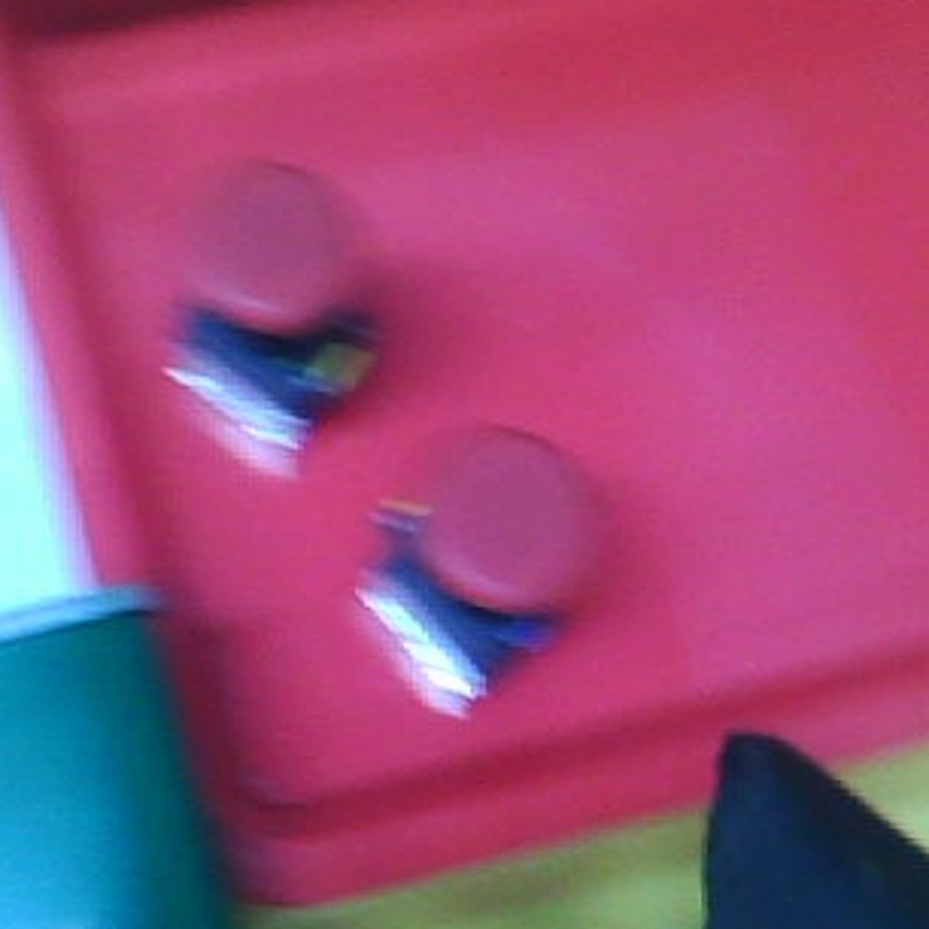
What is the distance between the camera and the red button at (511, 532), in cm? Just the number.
29.6
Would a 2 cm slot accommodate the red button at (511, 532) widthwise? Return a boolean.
false
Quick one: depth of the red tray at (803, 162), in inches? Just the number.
16.5
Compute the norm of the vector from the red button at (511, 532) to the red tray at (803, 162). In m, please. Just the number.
0.184
